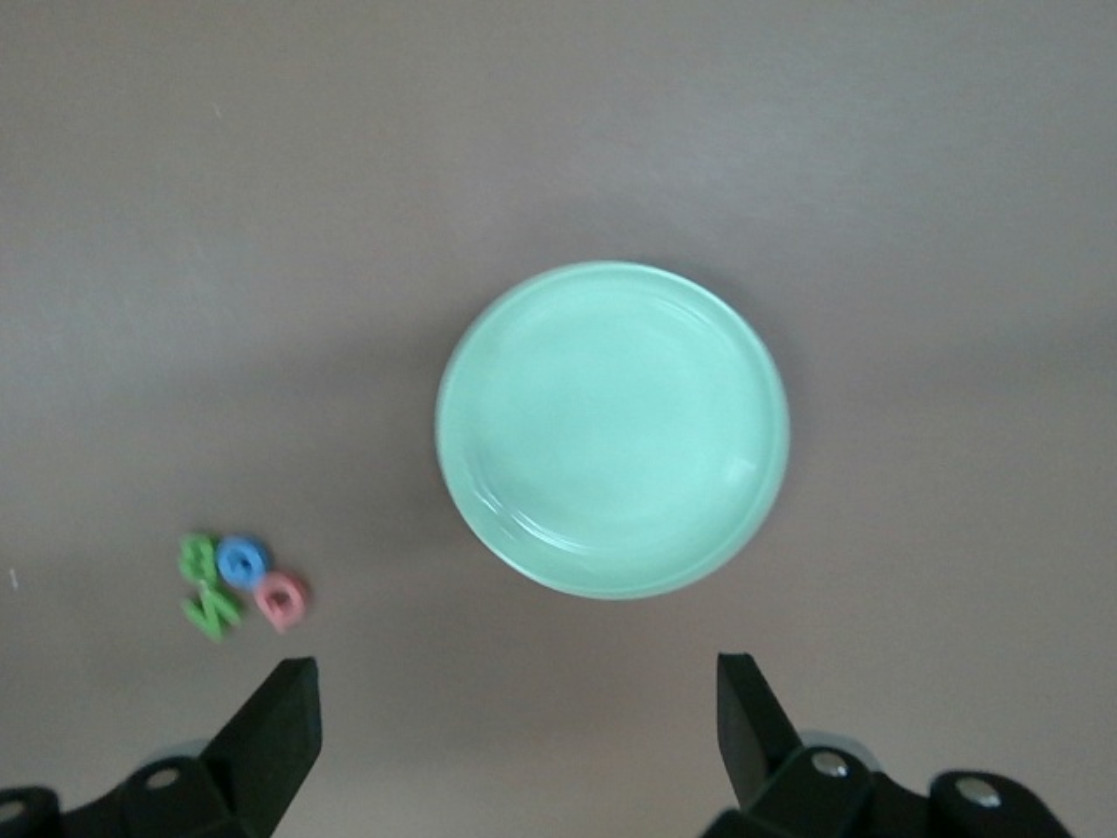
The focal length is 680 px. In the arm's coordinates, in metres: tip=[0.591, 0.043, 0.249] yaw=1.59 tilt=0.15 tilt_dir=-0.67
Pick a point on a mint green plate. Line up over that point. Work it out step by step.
Mint green plate: at (611, 426)
Spot straight below the gripper: (579, 424)
Gap right in the picture ≈ 0.020 m
Gap up in the picture ≈ -0.001 m
Picture right, in the arm's axes = (cos(yaw), sin(yaw)) = (cos(1.59), sin(1.59)) = (-0.019, 1.000)
Picture up, in the arm's axes = (-sin(yaw), cos(yaw)) = (-1.000, -0.019)
Move = gap right · picture right + gap up · picture up = 0.020 · (-0.019, 1.000) + (-0.001) · (-1.000, -0.019) = (0.001, 0.020) m
Target = tip + move = (0.591, 0.043) + (0.001, 0.020) = (0.592, 0.063) m
Distance to move = √(0.001² + 0.020²) = 0.02002 m
Lined up to begin with (within 0.02 m)? 0.02002 ≥ 0.02, so no
